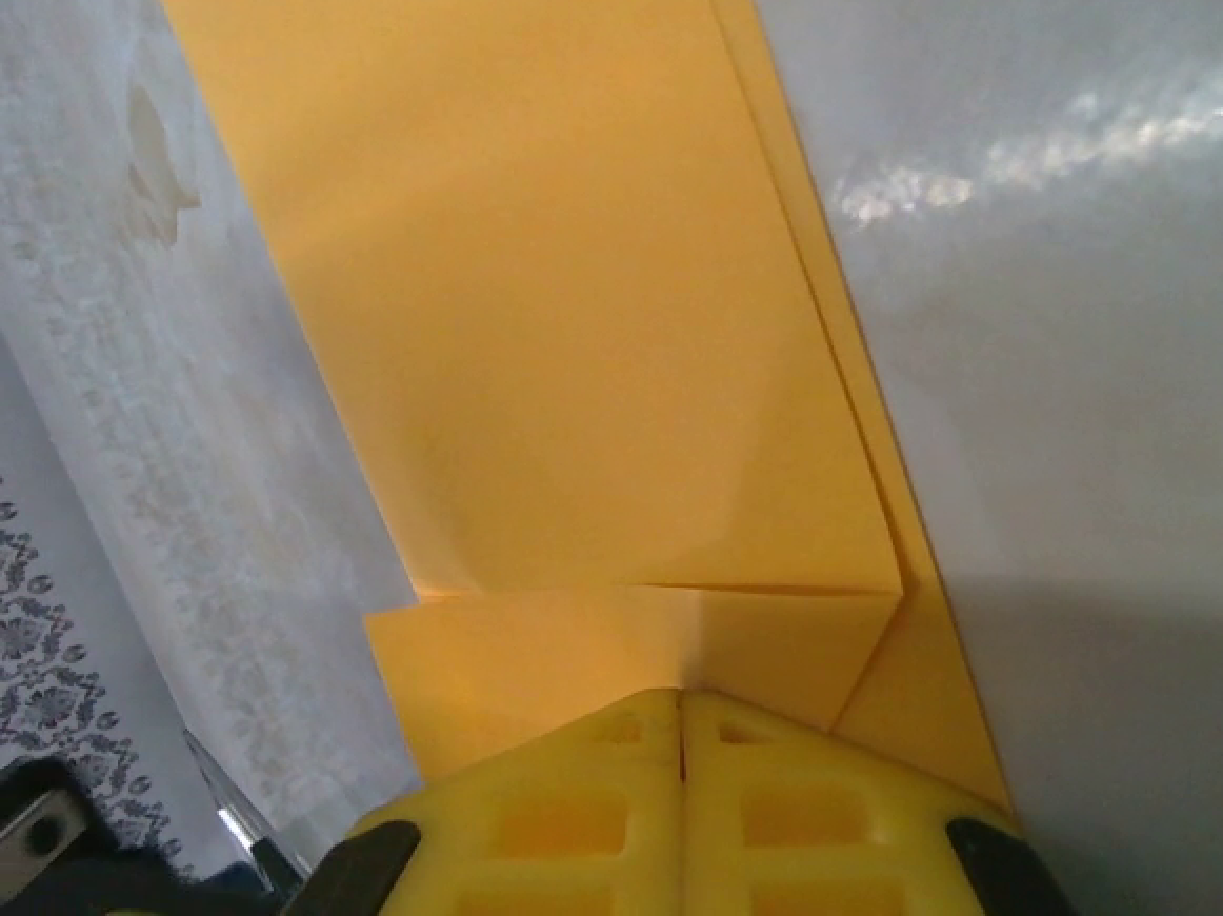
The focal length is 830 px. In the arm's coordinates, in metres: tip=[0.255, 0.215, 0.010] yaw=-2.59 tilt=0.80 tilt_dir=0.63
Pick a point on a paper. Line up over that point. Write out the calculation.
Paper: at (493, 672)
Going straight down, the gripper lands at: (692, 722)
Error right in the picture ≈ -0.039 m
Error up in the picture ≈ -0.019 m (measured parallel to the ground, though from here the point appears above the landing spot)
Picture right, in the arm's axes = (cos(yaw), sin(yaw)) = (cos(-2.59), sin(-2.59)) = (-0.852, -0.524)
Picture up, in the arm's axes = (-sin(yaw), cos(yaw)) = (0.524, -0.852)
Move = error right × picture right + error up × picture up = -0.039 × (-0.852, -0.524) + (-0.019) × (0.524, -0.852) = (0.023, 0.037) m
Target = tip + move = (0.255, 0.215) + (0.023, 0.037) = (0.278, 0.252) m
Length of the move = √(0.023² + 0.037²) = 0.044 m
Already lined up (within 0.02 m)? 0.044 ≥ 0.02, so no
